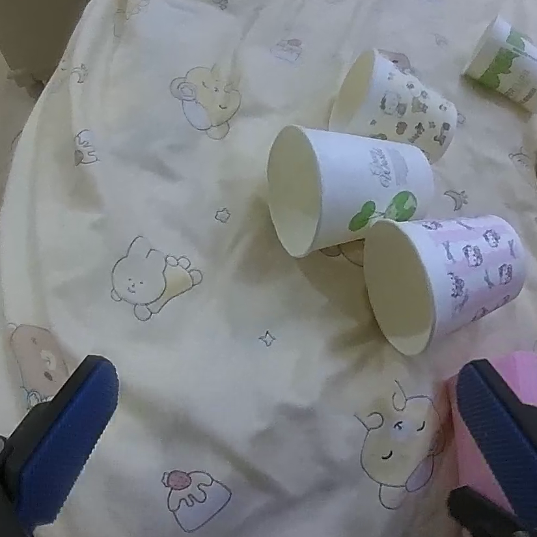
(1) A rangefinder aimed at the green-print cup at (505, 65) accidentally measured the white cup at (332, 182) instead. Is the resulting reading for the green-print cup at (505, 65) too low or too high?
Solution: too low
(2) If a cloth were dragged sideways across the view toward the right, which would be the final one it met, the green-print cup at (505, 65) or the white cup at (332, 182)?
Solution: the green-print cup
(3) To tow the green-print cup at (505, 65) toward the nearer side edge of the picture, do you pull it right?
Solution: yes
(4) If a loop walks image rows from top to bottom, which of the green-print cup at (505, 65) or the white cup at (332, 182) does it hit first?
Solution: the green-print cup
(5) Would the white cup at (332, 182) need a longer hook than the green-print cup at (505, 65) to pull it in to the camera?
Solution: no
